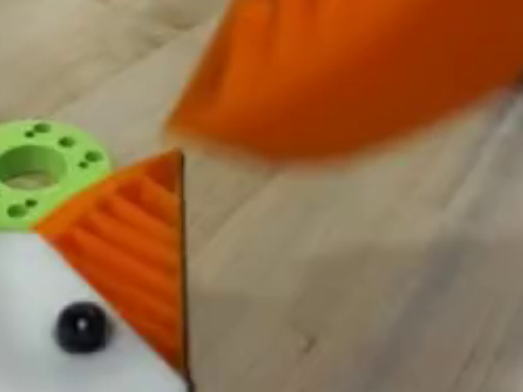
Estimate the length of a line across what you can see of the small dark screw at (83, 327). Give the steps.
True size ≈ 1.1 cm
Opposite edges: (55, 327), (110, 327)
Size in the image = 110 − 55 = 55 px
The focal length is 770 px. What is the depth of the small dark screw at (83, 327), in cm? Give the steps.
Distance = focal length × true size ÷ size in the image = 770 × 1.1 ÷ 55 = 15.4 cm
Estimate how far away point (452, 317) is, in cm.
37.9
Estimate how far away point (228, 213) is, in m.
0.42
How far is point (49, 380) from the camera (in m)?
0.14
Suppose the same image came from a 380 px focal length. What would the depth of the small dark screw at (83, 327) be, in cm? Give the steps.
Distance = focal length × true size ÷ size in the image = 380 × 1.1 ÷ 55 = 7.6 cm
